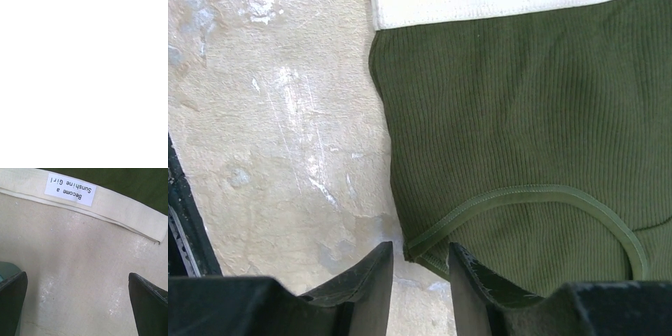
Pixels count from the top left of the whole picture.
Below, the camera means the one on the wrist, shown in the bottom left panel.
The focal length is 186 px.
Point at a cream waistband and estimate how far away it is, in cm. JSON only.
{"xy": [30, 190], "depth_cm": 24.5}
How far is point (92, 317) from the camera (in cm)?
26.1
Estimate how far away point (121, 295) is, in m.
0.261
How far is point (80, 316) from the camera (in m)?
0.260
